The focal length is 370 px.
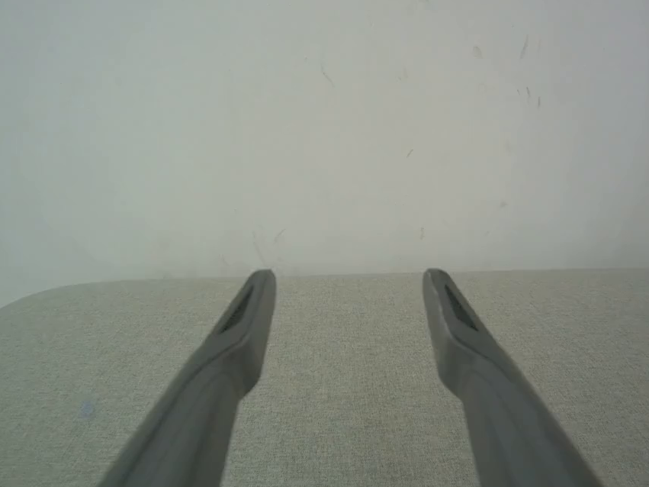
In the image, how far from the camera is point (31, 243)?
640 mm

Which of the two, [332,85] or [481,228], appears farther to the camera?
[481,228]

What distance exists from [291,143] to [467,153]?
0.835 feet

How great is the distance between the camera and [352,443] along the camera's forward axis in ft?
0.75

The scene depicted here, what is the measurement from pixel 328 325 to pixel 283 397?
0.09 meters

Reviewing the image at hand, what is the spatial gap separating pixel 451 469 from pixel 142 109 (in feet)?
1.83

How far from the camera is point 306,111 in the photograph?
0.52 metres

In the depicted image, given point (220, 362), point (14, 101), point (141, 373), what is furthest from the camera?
point (14, 101)

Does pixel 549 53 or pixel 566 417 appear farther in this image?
pixel 549 53

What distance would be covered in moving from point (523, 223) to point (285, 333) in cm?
43.9

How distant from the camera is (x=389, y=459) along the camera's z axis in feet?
0.71

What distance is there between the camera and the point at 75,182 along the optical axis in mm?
589

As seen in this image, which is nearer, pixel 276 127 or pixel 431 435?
pixel 431 435

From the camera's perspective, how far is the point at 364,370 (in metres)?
0.29

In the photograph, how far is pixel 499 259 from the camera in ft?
1.98

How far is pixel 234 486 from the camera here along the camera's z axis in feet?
0.70

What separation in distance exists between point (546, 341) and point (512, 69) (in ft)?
1.21

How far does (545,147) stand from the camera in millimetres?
522

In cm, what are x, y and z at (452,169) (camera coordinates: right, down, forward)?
(19.0, -11.0, 54.6)

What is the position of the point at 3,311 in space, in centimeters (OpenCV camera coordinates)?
(-38.3, 8.1, 47.0)

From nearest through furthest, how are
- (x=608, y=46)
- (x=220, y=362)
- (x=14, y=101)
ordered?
(x=220, y=362), (x=608, y=46), (x=14, y=101)

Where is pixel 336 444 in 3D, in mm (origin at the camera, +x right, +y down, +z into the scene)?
(7, 126, 230)

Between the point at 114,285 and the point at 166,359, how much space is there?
0.22 m
